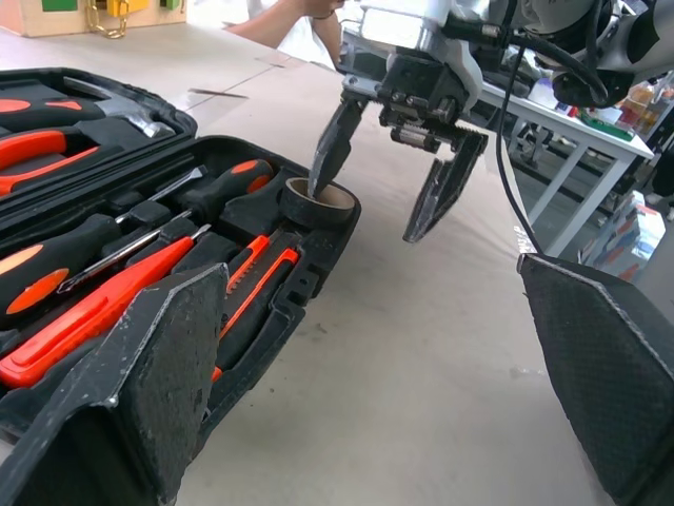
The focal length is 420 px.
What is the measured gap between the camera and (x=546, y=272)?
0.088 metres

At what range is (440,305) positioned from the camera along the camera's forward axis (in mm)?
293

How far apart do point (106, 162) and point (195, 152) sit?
2.87 inches

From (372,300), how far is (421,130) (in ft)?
0.395

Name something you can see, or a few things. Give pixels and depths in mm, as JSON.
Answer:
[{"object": "person", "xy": [296, 22], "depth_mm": 908}]

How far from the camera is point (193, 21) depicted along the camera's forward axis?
0.689 m

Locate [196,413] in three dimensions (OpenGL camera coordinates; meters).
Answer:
(-0.027, -0.031, -0.079)

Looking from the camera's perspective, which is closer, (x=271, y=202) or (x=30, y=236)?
(x=30, y=236)

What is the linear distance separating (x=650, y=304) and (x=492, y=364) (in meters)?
0.209

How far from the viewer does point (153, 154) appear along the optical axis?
280mm

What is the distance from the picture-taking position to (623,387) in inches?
2.52

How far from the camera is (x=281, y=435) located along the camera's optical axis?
0.182m

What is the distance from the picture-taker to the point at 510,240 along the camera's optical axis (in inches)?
16.04

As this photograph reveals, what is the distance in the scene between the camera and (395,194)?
408mm

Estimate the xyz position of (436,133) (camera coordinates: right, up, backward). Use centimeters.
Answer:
(6.5, 7.9, -27.2)

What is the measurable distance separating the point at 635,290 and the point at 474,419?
17.5cm

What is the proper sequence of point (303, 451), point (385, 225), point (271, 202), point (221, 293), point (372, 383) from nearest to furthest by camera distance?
point (221, 293) < point (303, 451) < point (372, 383) < point (271, 202) < point (385, 225)

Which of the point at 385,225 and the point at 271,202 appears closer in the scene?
the point at 271,202
